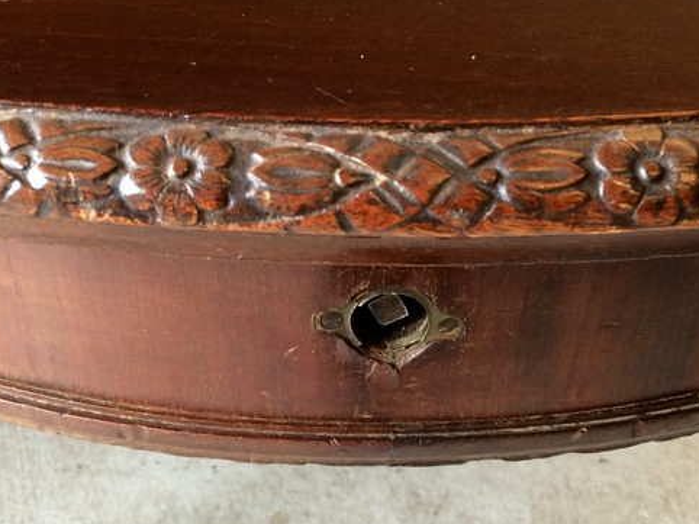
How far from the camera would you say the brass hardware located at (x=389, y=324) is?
approximately 0.756 m
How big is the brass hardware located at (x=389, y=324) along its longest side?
approximately 0.065 m
